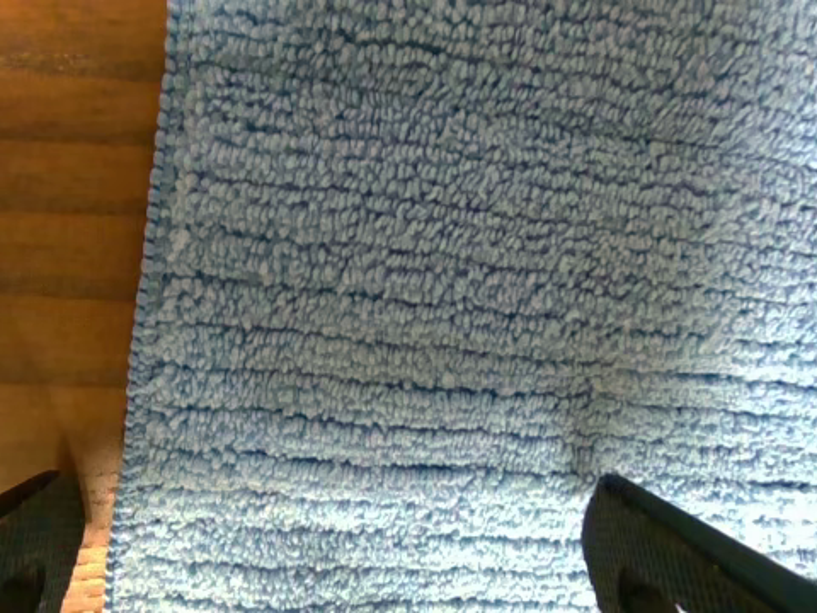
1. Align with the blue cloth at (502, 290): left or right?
right
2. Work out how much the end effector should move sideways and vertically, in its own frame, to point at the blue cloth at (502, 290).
3.0 cm to the right and 3.5 cm up
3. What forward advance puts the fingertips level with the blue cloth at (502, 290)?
1.2 cm
